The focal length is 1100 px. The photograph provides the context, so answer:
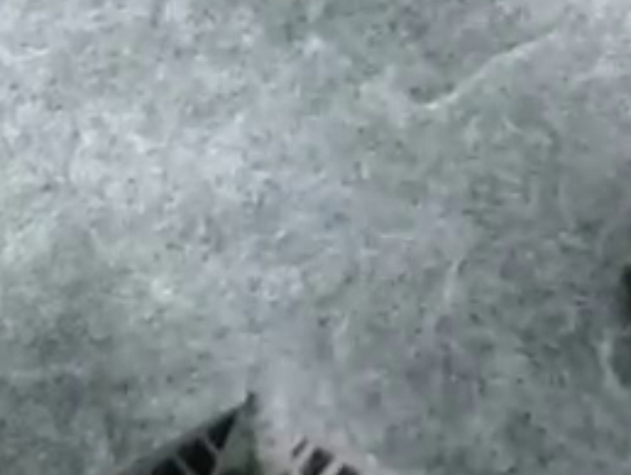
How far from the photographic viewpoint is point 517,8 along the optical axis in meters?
0.18

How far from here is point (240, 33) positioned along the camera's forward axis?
0.577 ft

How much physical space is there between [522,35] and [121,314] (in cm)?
7.6

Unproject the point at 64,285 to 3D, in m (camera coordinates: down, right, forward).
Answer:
(0.007, -0.037, 0.163)

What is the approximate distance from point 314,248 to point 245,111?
0.03 metres

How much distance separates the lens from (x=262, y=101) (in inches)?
6.79

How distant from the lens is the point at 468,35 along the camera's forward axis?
17.6 centimetres

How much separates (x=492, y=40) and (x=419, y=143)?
0.02m

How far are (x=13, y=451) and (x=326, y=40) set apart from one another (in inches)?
3.09

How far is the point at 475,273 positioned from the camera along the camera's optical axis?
0.541 feet

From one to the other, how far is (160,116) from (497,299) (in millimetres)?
59

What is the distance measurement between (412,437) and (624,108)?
61mm

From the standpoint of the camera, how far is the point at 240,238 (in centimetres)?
16.6

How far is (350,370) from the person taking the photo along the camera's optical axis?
0.16 meters

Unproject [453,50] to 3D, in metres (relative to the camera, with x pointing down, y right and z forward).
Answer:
(-0.029, 0.022, 0.175)

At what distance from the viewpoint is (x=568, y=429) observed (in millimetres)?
158

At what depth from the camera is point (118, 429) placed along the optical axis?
15.7 centimetres

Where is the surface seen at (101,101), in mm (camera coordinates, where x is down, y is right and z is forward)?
(-21, -33, 172)
